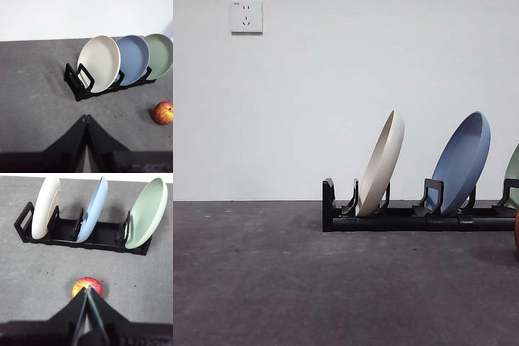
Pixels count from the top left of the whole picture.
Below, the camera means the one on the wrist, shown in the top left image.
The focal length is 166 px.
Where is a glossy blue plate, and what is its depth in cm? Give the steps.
Location: (133, 59)
Endpoints: (131, 35), (135, 81)
Apparent size = √((135 - 131)² + (81 - 35)²) = 46 px
Real size ≈ 18.1 cm
Depth = focal length · real size / apparent size = 166 · 18.1 / 46 = 65.3 cm
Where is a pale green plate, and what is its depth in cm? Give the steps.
Location: (160, 55)
Endpoints: (158, 34), (161, 76)
Apparent size = √((161 - 158)² + (76 - 34)²) = 42 px
Real size ≈ 18.1 cm
Depth = focal length · real size / apparent size = 166 · 18.1 / 42 = 71.5 cm
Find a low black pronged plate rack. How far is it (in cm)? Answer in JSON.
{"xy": [80, 86], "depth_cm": 53.0}
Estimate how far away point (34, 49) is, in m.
0.748
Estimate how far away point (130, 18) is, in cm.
101.6
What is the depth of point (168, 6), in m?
1.096
